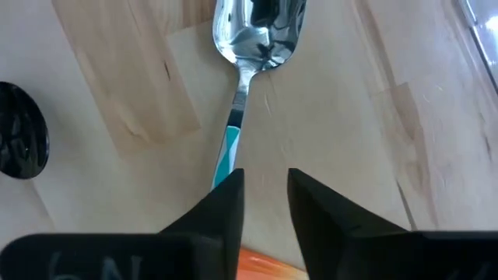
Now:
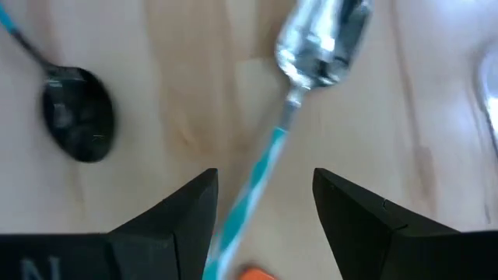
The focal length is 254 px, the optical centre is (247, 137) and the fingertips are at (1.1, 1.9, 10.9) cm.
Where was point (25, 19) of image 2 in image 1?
out of view
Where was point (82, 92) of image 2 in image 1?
[6, 107]
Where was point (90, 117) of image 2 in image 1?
[18, 131]
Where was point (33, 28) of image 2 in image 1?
out of view
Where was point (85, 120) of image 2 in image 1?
[14, 135]
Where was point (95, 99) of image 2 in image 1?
[18, 112]
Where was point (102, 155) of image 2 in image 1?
[37, 167]
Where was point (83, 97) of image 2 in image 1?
[8, 112]
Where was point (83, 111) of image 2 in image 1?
[13, 126]
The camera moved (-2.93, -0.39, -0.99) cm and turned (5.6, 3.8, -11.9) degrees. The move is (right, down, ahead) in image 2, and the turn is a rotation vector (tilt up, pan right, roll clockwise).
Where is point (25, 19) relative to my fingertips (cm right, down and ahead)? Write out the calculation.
Same point in image 1: out of view, so can't triangulate
Depth: about 12.3 cm
Right of the camera: about -10.9 cm
Down from the camera: about -5.8 cm
From the fingertips = (right, down, depth) - fingertips = (-10.9, -5.8, 12.3) - (1.1, 1.9, 10.9) = (-12.0, -7.7, 1.4) cm
Would the fingertips close on that exact spot? no
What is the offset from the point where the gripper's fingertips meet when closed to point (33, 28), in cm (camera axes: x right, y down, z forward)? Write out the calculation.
Same point in image 1: out of view, so can't triangulate
Depth: about 12.4 cm
Right of the camera: about -10.6 cm
Down from the camera: about -5.4 cm
From the fingertips = (right, down, depth) - fingertips = (-10.6, -5.4, 12.4) - (1.1, 1.9, 10.9) = (-11.7, -7.3, 1.5) cm
Would the fingertips close on that exact spot? no
